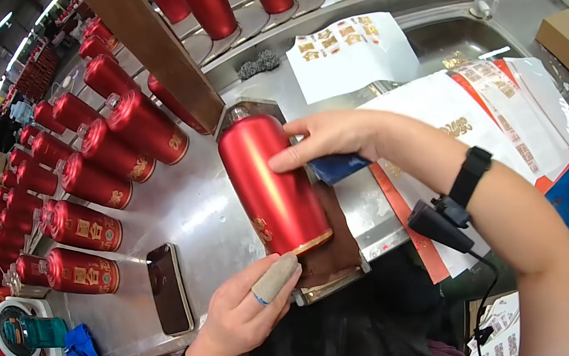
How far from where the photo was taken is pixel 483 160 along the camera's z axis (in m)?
0.184

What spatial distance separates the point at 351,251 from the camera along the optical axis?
284 mm

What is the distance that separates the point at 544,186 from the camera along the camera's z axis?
0.253 m

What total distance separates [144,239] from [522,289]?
58.3 centimetres

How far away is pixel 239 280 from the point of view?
227 mm

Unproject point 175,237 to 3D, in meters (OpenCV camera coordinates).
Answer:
(-0.196, 0.100, 0.416)

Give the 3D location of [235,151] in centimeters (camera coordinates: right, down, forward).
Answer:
(-5.6, -3.0, 28.6)

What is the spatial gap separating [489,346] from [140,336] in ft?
2.660

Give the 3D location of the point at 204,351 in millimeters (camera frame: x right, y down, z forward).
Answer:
(-101, 197, 239)

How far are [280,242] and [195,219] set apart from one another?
209 mm

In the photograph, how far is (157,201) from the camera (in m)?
0.462

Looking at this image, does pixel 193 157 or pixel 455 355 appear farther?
pixel 193 157

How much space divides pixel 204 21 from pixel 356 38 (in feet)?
1.132

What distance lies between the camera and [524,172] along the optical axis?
0.278 m

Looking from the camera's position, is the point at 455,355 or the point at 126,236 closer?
the point at 455,355

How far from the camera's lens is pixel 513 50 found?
38.6 cm

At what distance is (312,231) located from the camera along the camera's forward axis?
0.272 m

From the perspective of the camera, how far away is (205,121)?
323 millimetres

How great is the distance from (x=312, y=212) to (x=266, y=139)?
9.6 cm

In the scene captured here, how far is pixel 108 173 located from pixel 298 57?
17.42 inches
